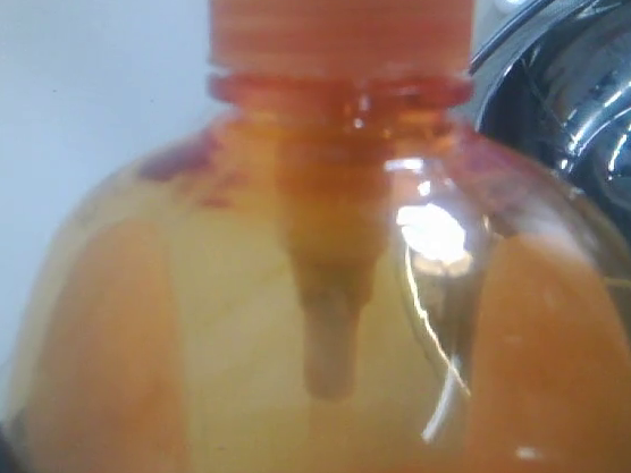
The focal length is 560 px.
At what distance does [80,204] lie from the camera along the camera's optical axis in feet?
1.515

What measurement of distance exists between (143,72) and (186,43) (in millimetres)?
45

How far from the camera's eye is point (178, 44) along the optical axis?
46.5cm

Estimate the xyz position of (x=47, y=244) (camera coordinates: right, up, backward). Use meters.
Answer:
(-0.216, -0.006, -0.456)

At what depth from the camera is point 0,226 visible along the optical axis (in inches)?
16.90

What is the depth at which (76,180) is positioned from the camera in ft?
1.486

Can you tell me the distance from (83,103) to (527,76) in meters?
0.343

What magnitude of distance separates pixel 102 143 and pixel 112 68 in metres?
0.060

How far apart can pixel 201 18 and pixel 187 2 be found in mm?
17

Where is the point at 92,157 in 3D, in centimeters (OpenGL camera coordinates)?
(-18.0, 6.4, -45.4)

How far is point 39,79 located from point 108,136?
0.065 m

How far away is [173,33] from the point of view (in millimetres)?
459

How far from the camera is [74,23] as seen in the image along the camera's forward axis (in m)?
0.411

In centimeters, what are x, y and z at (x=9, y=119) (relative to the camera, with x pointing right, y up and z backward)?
(-22.0, 8.4, -40.7)

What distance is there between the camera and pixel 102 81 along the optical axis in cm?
43.7

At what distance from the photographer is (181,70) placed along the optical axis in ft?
1.555

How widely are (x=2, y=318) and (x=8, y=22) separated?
22.7cm

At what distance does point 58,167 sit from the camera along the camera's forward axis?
1.444ft
